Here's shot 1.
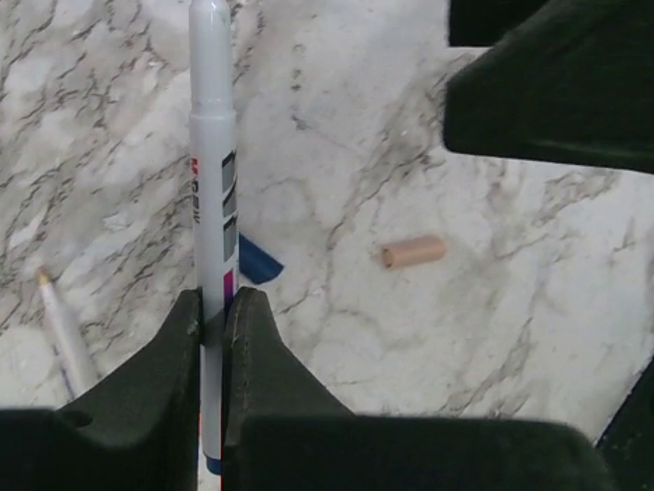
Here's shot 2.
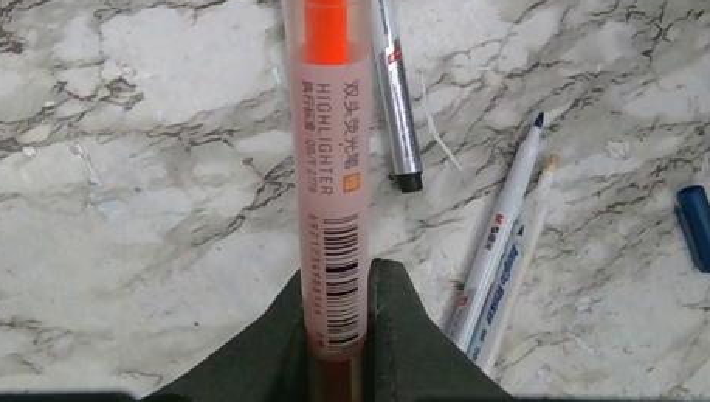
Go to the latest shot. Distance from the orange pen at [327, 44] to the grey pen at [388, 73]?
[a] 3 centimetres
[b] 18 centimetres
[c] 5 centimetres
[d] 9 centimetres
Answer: b
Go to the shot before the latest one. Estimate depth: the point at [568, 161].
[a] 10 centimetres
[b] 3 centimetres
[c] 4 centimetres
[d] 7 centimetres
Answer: a
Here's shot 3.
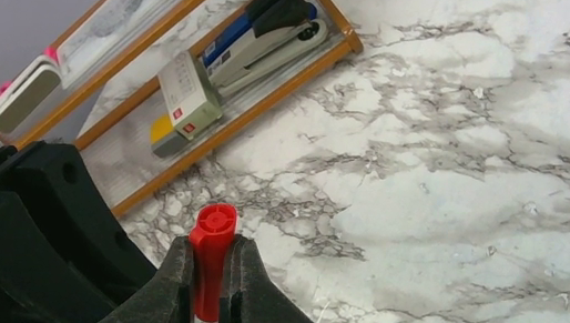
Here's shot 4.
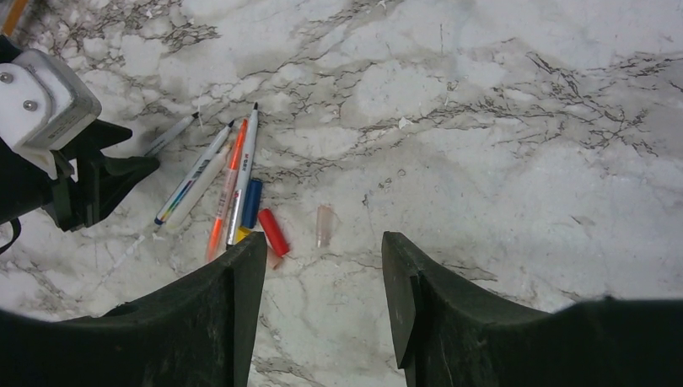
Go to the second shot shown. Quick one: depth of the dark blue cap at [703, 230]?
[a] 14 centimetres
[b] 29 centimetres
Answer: b
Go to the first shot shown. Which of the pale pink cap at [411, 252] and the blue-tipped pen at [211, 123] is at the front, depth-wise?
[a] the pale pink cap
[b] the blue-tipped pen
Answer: b
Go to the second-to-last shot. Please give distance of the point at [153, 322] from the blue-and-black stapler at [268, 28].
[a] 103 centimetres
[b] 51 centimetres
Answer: b
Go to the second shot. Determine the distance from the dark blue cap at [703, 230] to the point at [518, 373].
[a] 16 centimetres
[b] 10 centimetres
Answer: b
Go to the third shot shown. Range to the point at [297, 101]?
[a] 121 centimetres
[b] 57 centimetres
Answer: b
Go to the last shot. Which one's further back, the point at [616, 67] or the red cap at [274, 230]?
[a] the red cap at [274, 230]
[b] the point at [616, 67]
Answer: a
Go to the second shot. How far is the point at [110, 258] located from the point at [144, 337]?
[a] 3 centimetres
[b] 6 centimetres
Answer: a
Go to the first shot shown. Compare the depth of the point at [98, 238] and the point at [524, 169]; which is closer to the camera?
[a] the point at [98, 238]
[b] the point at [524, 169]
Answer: a
